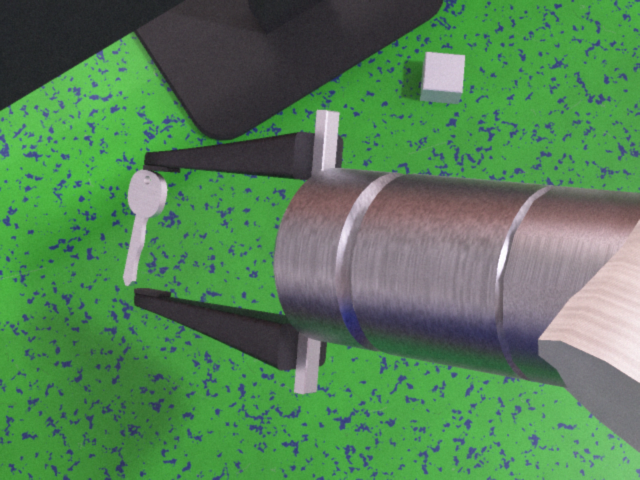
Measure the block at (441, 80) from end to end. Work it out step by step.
Actual size ~ 3.7 cm
Endpoints: (440, 102), (444, 53)
Size in pixels = sqrt((444 - 440)**2 + (102 - 53)**2) = 49 px
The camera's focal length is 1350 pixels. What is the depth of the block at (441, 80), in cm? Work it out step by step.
Distance = focal length * actual size / size in pixels = 1350 * 3.7 / 49 = 101.9 cm
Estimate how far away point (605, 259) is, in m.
0.435
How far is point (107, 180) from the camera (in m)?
1.001
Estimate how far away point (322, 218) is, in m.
0.509
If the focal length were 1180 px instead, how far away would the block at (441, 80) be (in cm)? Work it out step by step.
Distance = focal length * actual size / size in pixels = 1180 * 3.7 / 49 = 89.1 cm
